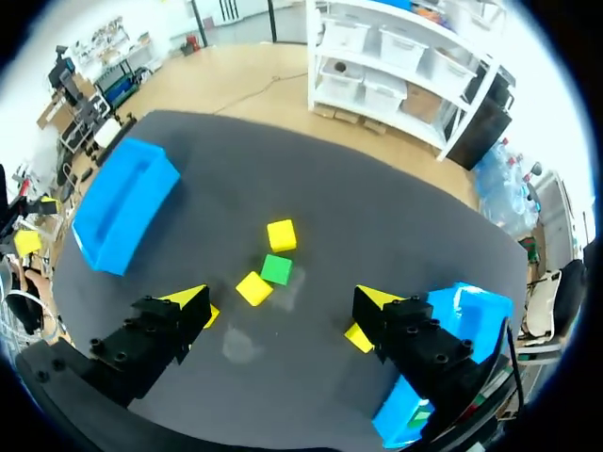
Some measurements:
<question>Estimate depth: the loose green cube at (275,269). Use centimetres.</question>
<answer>22.1 cm.</answer>
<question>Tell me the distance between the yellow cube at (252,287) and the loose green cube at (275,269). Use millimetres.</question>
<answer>33 mm.</answer>
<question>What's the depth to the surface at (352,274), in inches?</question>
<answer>9.4 in.</answer>
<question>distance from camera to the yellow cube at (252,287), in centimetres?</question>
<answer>21.4 cm.</answer>
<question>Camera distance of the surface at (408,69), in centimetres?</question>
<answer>76.6 cm.</answer>
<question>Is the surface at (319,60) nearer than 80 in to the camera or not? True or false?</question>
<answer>True.</answer>
